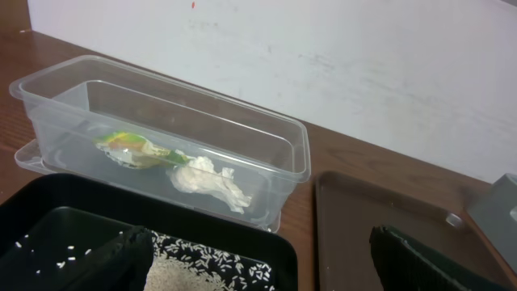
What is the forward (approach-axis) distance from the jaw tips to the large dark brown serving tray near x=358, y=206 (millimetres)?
Approximately 267 millimetres
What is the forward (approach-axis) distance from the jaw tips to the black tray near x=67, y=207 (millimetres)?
Approximately 145 millimetres
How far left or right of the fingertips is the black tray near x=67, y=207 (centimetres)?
Left: 20.2 centimetres
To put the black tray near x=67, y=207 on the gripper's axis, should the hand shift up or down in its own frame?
Down
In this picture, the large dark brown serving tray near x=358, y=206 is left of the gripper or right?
Right
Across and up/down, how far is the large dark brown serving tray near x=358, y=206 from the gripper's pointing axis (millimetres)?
Right: 158 millimetres, down: 202 millimetres
